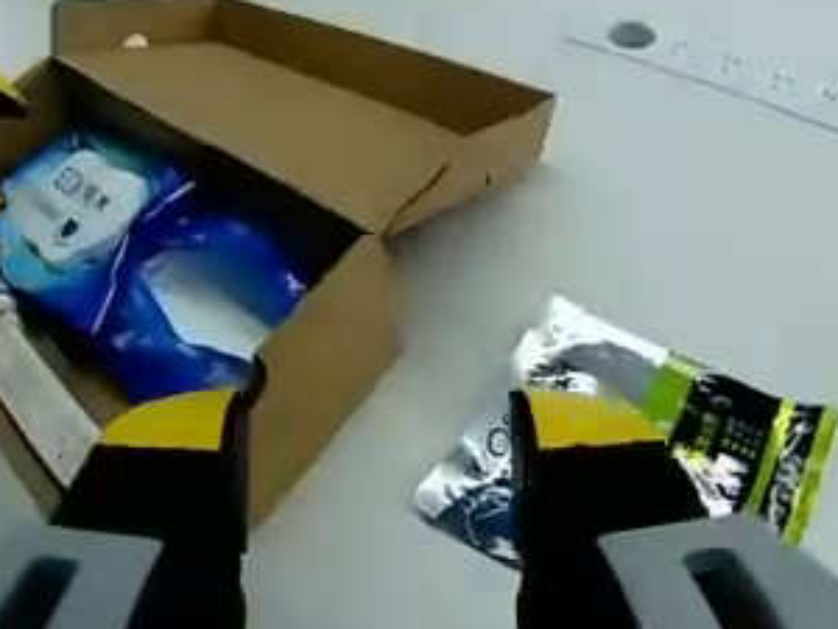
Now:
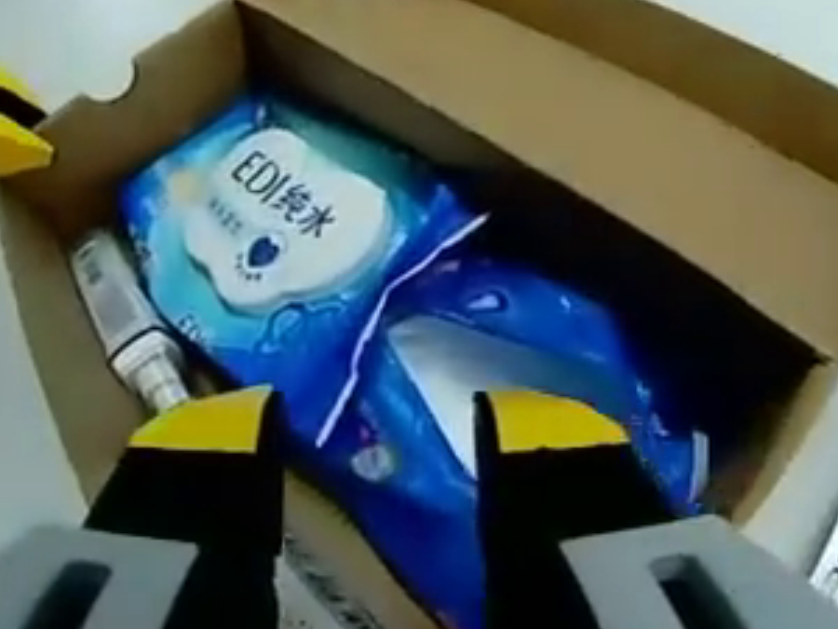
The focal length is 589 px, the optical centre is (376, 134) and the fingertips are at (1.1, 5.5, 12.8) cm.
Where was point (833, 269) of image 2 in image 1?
[404, 180]
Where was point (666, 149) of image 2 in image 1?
[327, 132]
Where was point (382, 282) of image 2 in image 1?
[129, 229]
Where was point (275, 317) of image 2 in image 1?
[77, 268]
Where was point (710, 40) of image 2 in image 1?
[393, 53]
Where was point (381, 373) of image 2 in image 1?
[132, 286]
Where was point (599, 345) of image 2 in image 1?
[256, 251]
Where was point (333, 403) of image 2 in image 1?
[101, 307]
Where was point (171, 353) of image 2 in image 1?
[14, 305]
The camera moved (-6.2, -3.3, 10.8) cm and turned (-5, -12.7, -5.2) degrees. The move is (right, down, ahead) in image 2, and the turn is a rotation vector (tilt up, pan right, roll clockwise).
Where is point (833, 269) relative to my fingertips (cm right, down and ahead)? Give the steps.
Same point in image 1: (404, 180)
Lens distortion: too large to triangulate
Depth ≈ 13.4 cm
Right of the camera ≈ 13.7 cm
Down from the camera ≈ 4.1 cm
From the fingertips = (right, down, depth) - fingertips = (13.7, 4.1, 13.4) - (1.1, 5.5, 12.8) = (12.6, -1.4, 0.6) cm
Between the fingers? no
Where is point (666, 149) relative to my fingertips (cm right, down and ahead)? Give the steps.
Same point in image 1: (327, 132)
Lens distortion: too large to triangulate
Depth ≈ 19.8 cm
Right of the camera ≈ 10.7 cm
Down from the camera ≈ 0.5 cm
From the fingertips = (right, down, depth) - fingertips = (10.7, 0.5, 19.8) - (1.1, 5.5, 12.8) = (9.6, -5.0, 7.0) cm
Between the fingers? no
